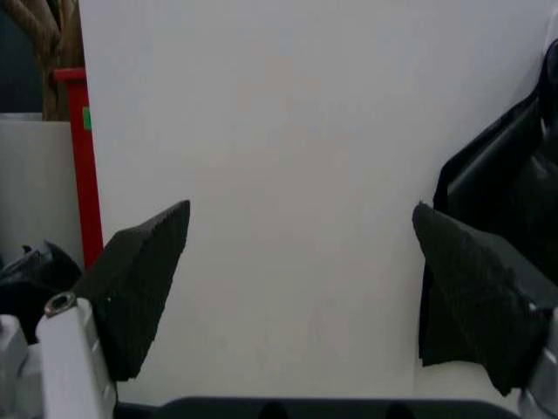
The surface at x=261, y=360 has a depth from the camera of 55.6 centimeters.
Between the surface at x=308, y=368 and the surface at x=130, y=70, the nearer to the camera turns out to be the surface at x=130, y=70.
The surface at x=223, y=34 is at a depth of 45.1 centimeters.
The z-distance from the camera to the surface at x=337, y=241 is 50.0 centimeters.
